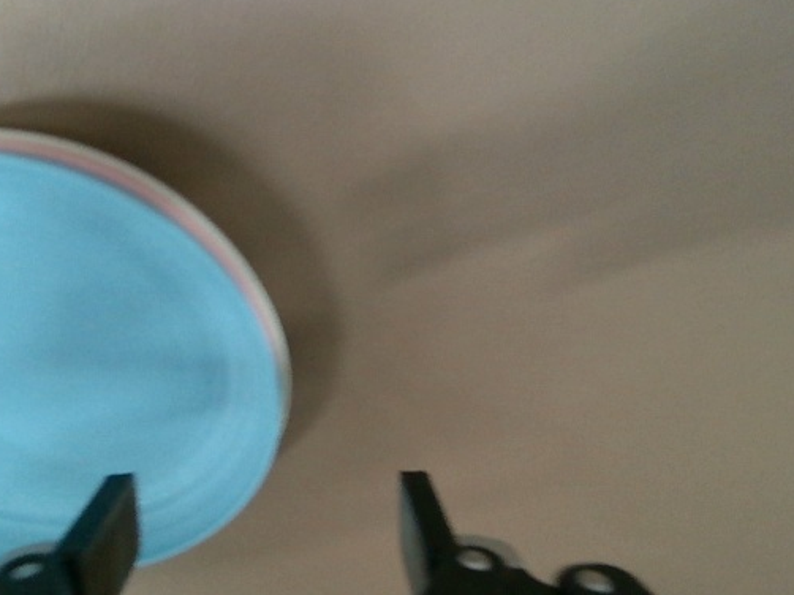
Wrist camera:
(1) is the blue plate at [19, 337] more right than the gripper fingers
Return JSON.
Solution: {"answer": false}
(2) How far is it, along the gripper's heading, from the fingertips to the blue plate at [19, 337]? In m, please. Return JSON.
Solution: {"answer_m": 0.082}
